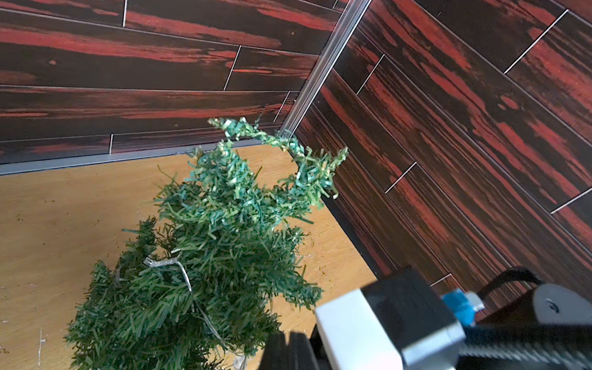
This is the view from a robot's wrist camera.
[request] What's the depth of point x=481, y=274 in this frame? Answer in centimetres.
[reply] 64.2 centimetres
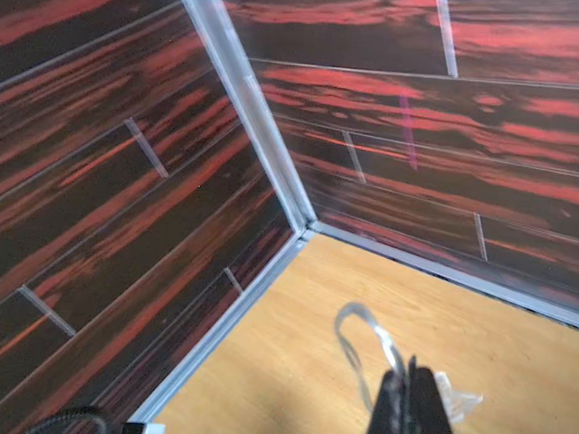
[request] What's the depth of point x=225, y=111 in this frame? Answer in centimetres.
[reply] 83.8 centimetres
